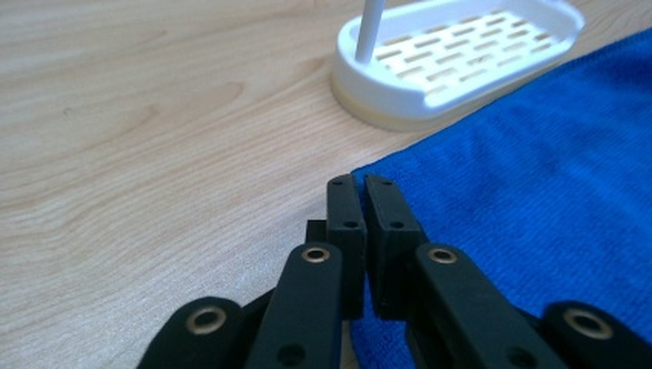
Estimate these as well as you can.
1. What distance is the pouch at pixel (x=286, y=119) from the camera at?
no pouch in this image
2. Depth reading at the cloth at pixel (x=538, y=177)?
~151 millimeters
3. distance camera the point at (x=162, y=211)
~125 millimeters
